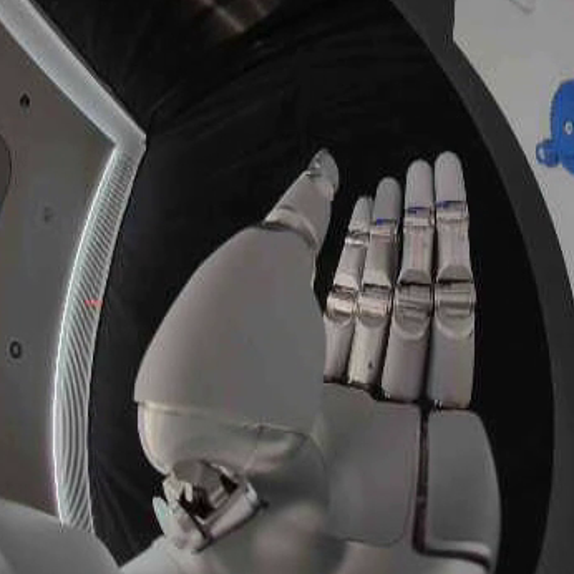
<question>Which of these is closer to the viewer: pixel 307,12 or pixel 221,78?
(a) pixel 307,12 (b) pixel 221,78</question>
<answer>a</answer>
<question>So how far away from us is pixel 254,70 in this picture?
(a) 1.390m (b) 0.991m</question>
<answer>b</answer>
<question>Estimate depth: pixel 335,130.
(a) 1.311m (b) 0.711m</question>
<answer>b</answer>
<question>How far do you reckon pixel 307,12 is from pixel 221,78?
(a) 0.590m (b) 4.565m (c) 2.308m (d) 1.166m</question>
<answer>a</answer>
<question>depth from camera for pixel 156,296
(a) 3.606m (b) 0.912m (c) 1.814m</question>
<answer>b</answer>
